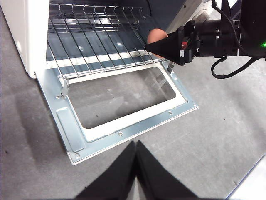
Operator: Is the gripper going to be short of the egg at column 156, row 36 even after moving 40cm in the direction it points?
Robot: no
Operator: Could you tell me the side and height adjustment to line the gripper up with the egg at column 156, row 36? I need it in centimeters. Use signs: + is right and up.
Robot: [4, 6]
